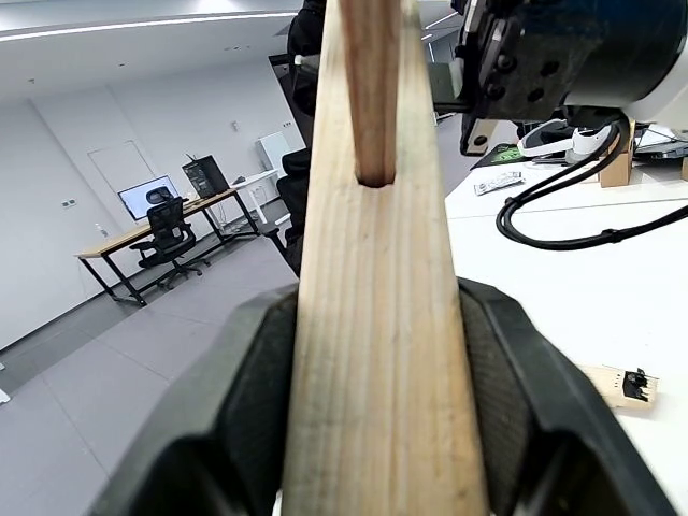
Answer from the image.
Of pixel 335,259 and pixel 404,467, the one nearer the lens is pixel 404,467.
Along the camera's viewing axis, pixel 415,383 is 2.9 inches out.
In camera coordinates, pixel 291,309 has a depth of 3.2 inches.
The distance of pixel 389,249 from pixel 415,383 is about 1.4 inches.
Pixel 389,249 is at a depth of 3.5 inches.
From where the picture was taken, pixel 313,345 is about 3.1 inches away.
